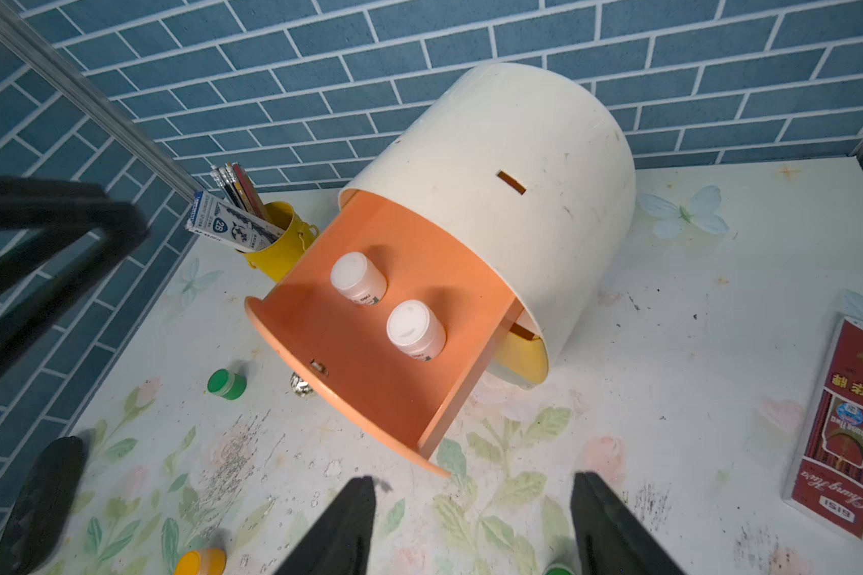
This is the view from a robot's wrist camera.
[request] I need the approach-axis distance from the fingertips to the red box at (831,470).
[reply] around 0.145 m
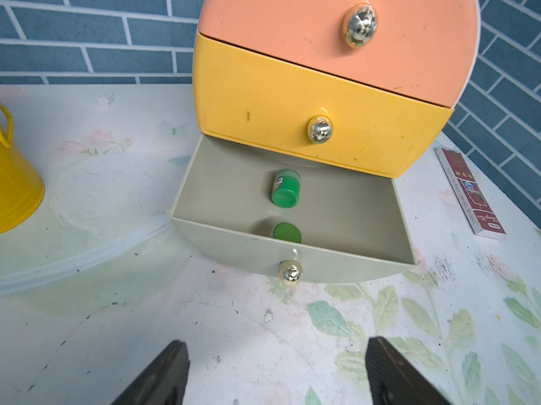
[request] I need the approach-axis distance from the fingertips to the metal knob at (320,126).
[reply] around 0.152 m
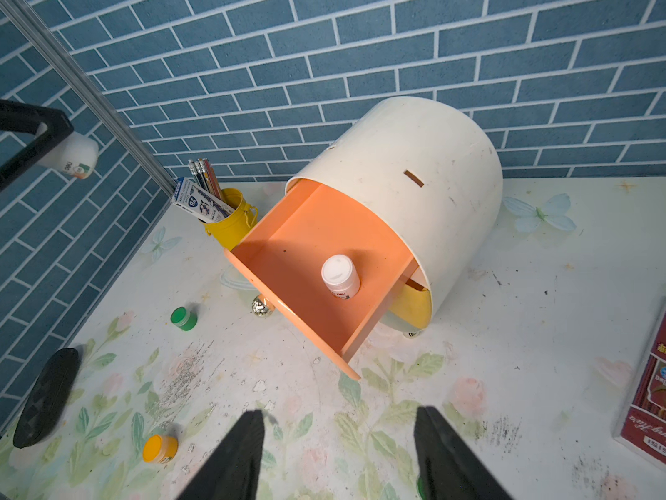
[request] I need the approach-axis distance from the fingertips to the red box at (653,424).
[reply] around 0.142 m
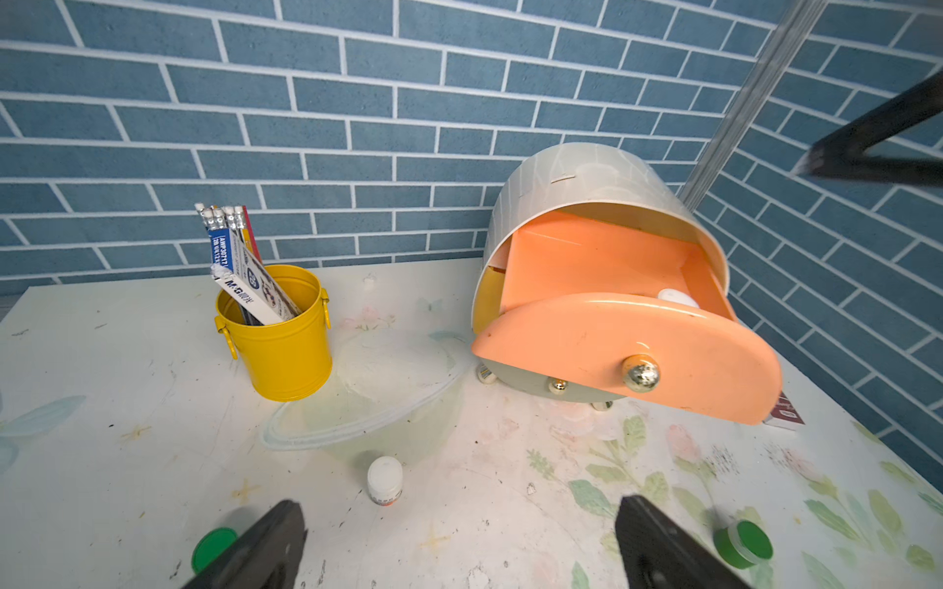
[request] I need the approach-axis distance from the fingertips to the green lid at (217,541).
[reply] around 0.095 m
